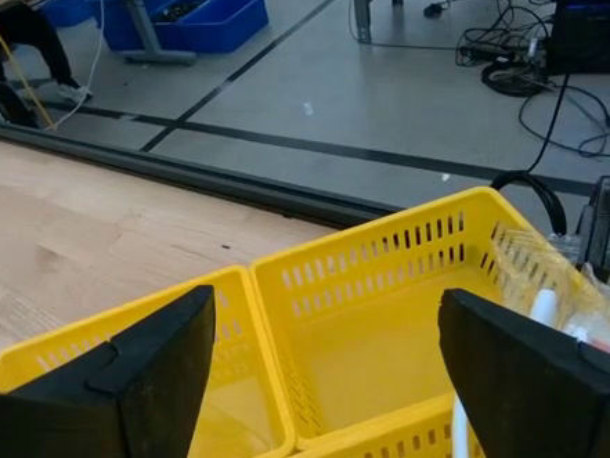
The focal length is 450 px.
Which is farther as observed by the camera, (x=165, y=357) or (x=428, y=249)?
(x=428, y=249)

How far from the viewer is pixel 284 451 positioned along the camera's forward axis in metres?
0.187

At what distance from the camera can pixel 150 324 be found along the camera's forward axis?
0.080 meters

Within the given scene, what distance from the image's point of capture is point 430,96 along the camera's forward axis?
6.857 feet

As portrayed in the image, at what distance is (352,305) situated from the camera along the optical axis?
294 mm

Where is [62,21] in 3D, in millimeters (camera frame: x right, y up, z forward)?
(-1950, 1668, 3450)

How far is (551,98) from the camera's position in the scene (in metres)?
1.896

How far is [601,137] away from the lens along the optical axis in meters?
1.660

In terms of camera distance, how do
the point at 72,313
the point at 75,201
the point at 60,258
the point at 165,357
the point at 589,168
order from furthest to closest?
the point at 589,168 → the point at 75,201 → the point at 60,258 → the point at 72,313 → the point at 165,357

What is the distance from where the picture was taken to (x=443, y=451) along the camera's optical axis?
0.200m

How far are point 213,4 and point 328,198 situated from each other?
3.261 meters

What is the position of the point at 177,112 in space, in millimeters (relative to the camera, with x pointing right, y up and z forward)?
(-719, 653, 2468)

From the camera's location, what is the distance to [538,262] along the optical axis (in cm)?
24.5

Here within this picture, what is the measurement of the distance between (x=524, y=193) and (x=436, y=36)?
1428 millimetres

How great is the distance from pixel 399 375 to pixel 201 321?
19.6 centimetres

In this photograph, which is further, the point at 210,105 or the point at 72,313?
the point at 210,105

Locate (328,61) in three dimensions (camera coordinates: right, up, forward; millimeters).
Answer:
(130, 964, 2574)

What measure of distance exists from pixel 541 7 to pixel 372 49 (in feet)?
2.842

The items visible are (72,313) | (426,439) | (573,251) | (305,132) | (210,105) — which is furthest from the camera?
(210,105)

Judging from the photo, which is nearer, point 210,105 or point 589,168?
point 589,168

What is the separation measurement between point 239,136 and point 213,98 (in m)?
0.498

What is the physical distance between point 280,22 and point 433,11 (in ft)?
3.496

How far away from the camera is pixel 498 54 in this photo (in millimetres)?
2193
